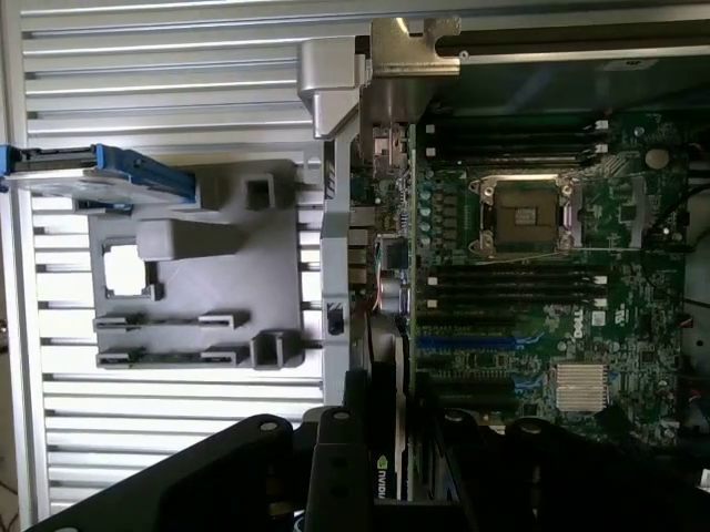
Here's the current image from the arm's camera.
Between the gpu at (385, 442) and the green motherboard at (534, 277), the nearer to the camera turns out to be the gpu.
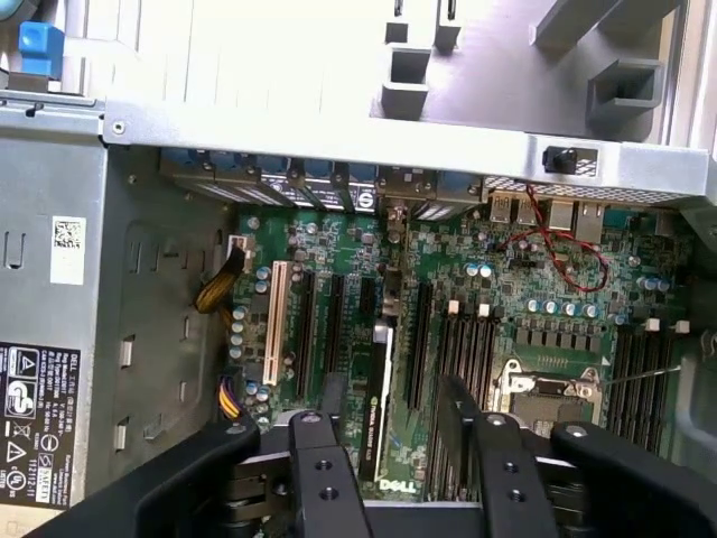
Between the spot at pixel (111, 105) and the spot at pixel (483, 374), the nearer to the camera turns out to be the spot at pixel (111, 105).
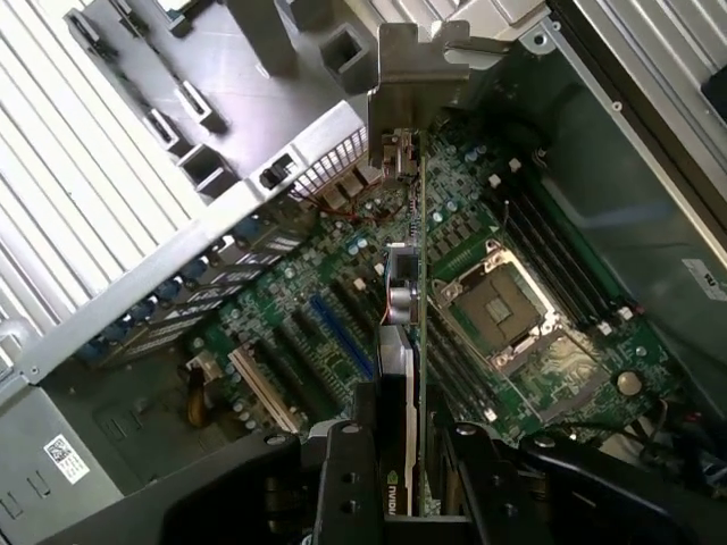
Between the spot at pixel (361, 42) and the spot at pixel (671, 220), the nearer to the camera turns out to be the spot at pixel (671, 220).
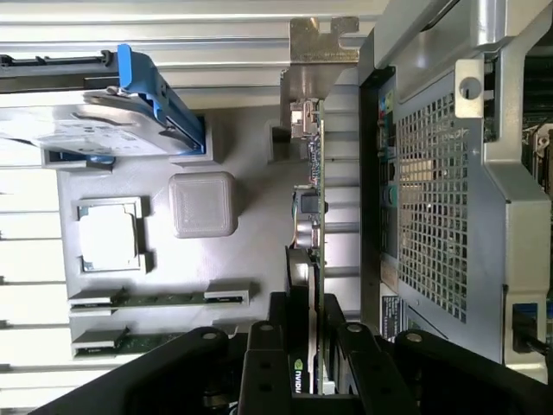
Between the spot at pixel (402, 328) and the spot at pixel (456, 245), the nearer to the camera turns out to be the spot at pixel (456, 245).
